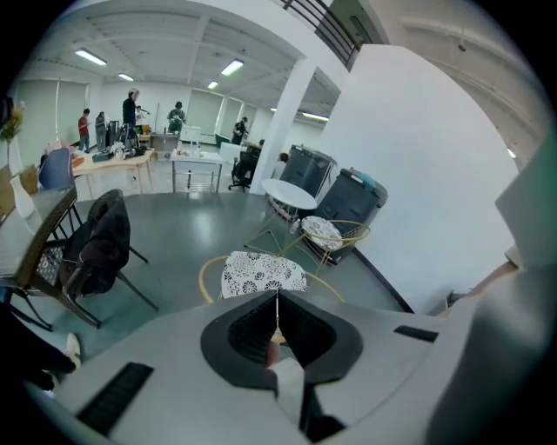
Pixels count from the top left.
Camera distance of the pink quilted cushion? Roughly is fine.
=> I can't tell, because I don't see any pink quilted cushion.
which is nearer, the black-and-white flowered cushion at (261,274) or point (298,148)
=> The black-and-white flowered cushion at (261,274), it seems.
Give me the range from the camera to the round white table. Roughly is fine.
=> About 1.1 m from the camera.
